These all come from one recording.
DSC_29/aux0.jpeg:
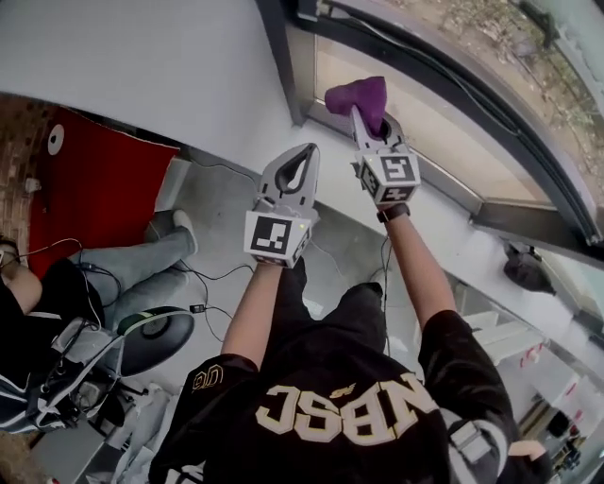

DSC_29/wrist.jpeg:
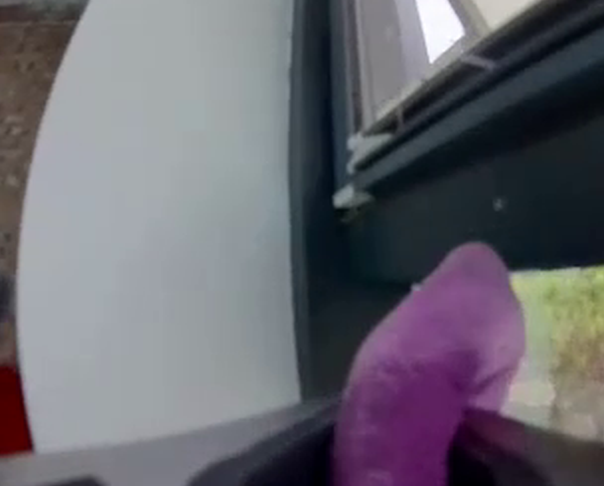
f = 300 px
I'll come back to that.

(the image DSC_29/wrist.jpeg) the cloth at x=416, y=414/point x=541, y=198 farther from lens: point x=541, y=198
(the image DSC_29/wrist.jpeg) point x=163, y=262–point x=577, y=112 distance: 29.0 cm
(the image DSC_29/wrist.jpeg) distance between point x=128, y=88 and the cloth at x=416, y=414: 33.2 cm
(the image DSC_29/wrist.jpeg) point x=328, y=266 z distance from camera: 26.6 cm
